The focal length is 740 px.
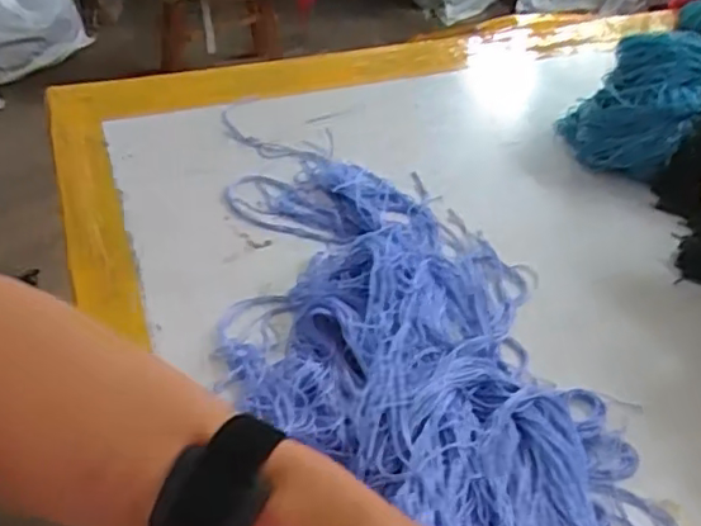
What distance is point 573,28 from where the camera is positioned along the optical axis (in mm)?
908

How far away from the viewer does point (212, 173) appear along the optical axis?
67.5cm

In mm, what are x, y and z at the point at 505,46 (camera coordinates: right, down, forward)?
(183, -257, 884)

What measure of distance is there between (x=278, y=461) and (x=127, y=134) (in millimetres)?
520

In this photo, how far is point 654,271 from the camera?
60.8cm

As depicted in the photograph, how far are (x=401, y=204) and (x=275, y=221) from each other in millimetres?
111

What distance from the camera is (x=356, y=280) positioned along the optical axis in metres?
0.530

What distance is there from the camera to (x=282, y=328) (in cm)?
53.3

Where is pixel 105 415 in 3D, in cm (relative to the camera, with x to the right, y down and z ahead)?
(-9.2, 5.7, 27.4)

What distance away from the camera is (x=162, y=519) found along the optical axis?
263 millimetres

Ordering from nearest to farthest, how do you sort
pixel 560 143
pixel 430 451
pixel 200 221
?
pixel 430 451 → pixel 200 221 → pixel 560 143

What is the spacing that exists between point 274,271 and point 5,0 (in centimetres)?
183.2

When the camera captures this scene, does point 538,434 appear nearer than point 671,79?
Yes

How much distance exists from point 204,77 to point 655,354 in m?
0.551

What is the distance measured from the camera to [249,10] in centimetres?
204.7

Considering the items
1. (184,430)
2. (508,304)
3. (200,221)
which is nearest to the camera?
(184,430)

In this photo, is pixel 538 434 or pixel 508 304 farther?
pixel 508 304

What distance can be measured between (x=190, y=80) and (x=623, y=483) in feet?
2.006

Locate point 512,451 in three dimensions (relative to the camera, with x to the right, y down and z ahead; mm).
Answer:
(95, 111, 439)

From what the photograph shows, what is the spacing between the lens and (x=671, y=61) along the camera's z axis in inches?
26.81

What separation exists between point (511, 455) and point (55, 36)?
2.124 meters

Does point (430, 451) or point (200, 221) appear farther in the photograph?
point (200, 221)

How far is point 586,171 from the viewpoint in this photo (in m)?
0.716
